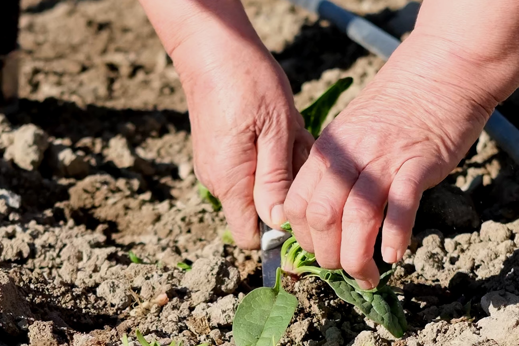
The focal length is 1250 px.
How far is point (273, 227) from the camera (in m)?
0.935
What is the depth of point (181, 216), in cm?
112.4
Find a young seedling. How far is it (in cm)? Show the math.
Position in the image: (283, 305)
Edges: (236, 310), (393, 291)
Size in pixels = √((393 − 236)² + (310 − 291)²) = 158 px
Actual size ≈ 11.0 cm
Depth = focal length × actual size ÷ size in pixels = 1250 × 11.0 ÷ 158 = 87.0 cm
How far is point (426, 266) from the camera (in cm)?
97.2
